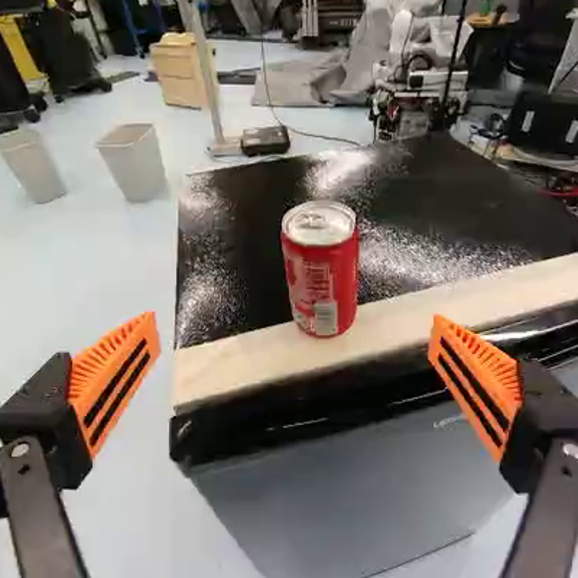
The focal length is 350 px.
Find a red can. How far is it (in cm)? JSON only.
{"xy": [320, 244], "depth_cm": 23.1}
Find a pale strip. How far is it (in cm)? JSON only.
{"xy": [252, 360], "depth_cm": 28.6}
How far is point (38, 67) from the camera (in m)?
4.000
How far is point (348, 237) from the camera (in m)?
0.235
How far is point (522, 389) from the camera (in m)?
0.127
